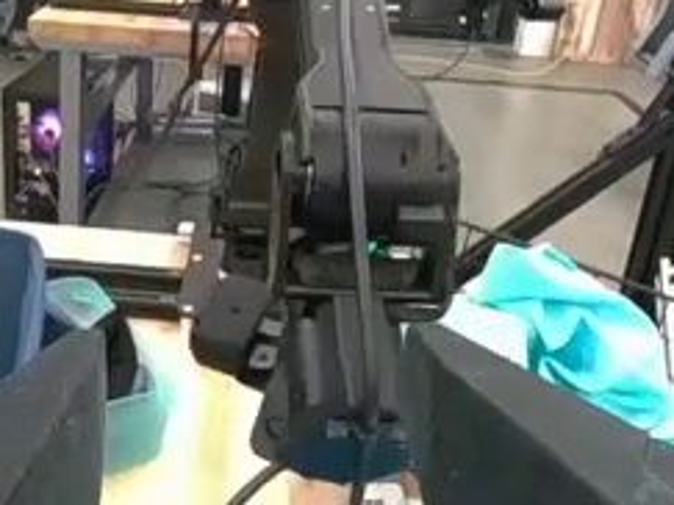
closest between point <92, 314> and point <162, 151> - Point <92, 314>.
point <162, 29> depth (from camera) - 1.97 m.
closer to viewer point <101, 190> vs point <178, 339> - Point <178, 339>.
